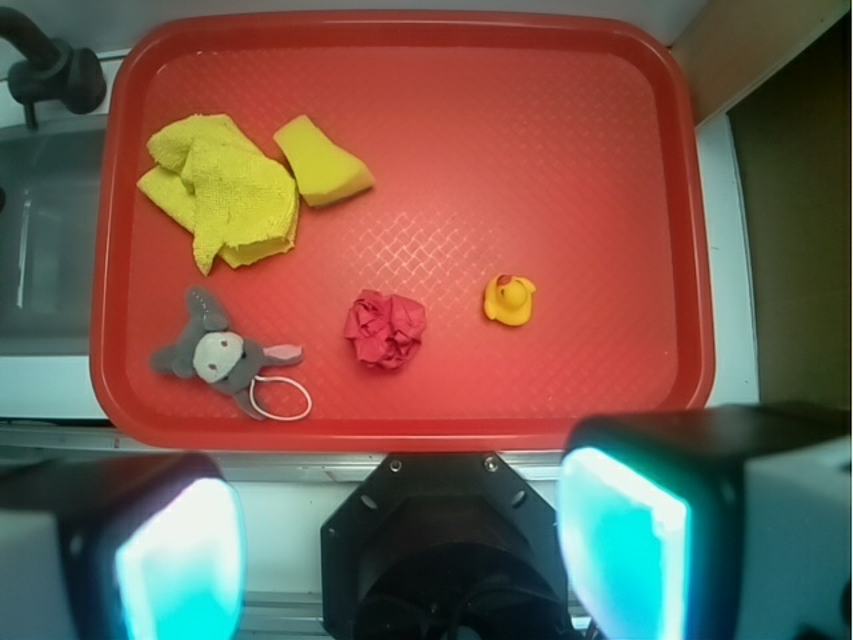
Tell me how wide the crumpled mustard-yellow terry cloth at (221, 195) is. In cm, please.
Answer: 10.0 cm
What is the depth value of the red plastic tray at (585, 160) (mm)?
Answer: 303 mm
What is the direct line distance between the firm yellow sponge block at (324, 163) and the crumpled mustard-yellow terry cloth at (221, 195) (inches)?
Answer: 2.6 in
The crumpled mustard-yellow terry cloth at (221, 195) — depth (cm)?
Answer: 26.5 cm
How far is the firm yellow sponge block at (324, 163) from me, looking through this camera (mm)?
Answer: 268 mm
